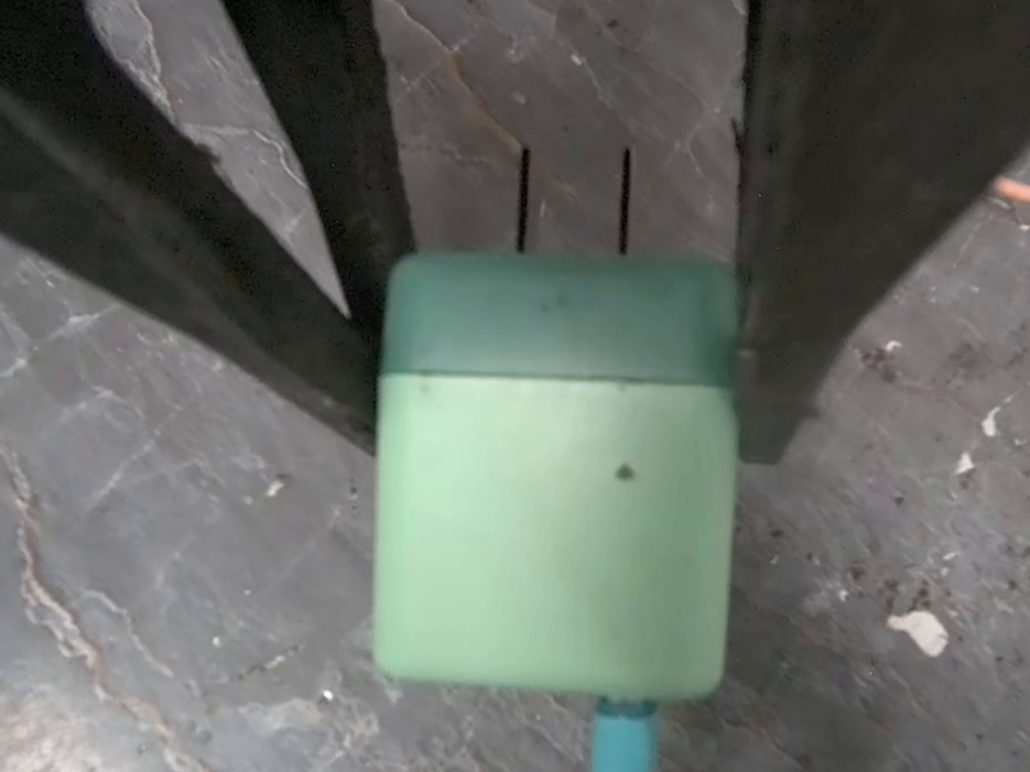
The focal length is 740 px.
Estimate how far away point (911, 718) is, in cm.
14.7
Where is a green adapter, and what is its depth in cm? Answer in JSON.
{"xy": [556, 406], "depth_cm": 7.7}
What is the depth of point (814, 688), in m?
0.145
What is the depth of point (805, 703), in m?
0.144
